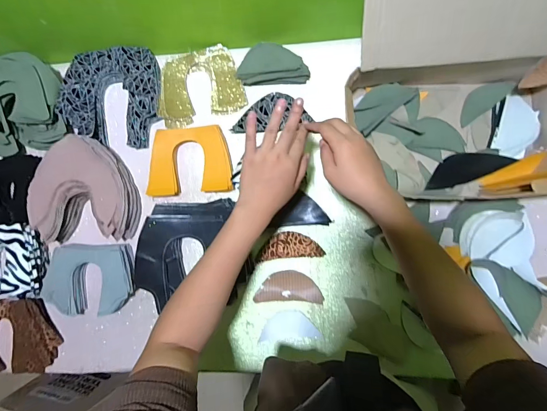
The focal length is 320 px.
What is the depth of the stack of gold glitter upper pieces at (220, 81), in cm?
61.1
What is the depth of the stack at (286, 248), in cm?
56.4
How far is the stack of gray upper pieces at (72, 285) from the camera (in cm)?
57.2
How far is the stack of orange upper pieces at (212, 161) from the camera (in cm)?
57.9
